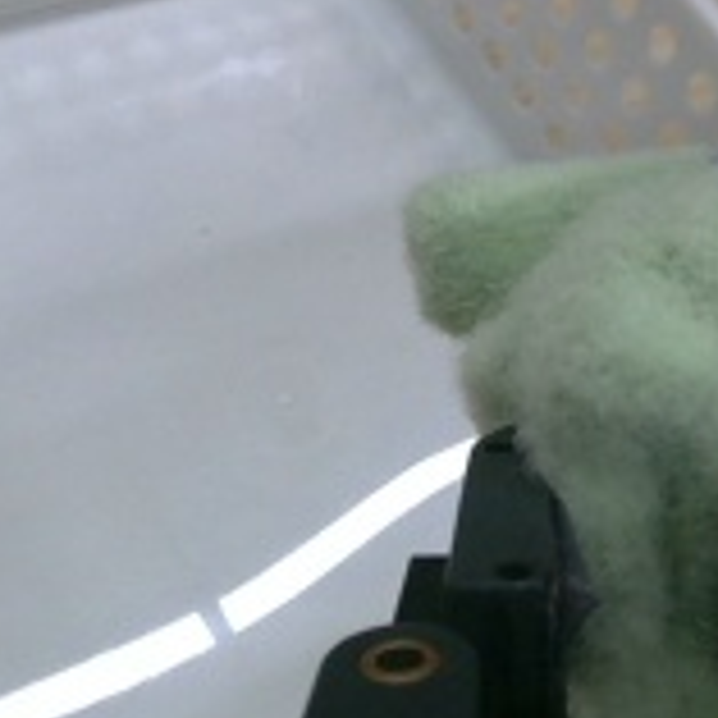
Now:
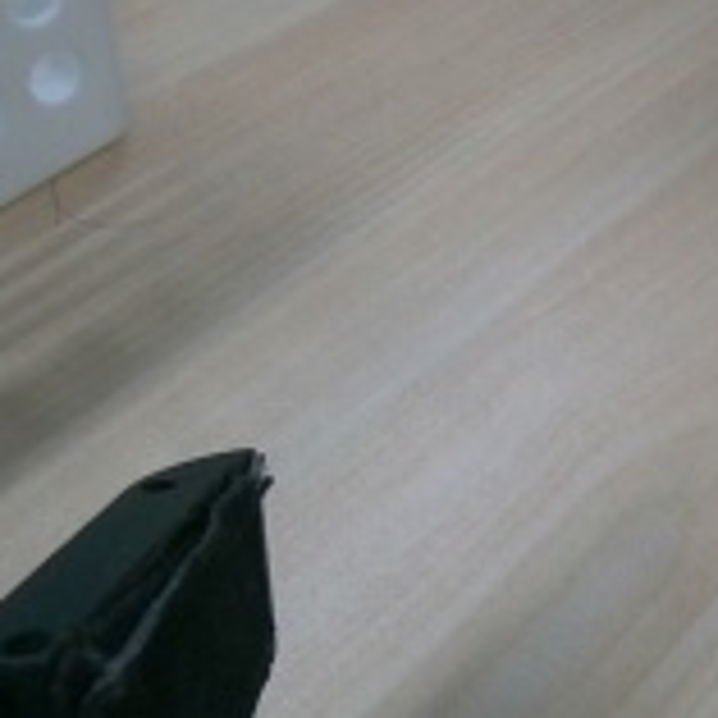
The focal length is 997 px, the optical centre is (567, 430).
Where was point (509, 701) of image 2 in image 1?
out of view
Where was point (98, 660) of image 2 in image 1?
on the gripper
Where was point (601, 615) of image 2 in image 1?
out of view
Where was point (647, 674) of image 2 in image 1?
out of view
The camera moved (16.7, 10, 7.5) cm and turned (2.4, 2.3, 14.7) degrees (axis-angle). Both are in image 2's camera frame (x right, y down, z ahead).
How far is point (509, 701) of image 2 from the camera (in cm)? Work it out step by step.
Same point in image 1: out of view, so can't triangulate
Depth by eye ~ 14.3 cm
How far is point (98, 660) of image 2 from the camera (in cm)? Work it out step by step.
Same point in image 1: it moves with the camera, so can't triangulate
Depth by eye ~ 6.5 cm
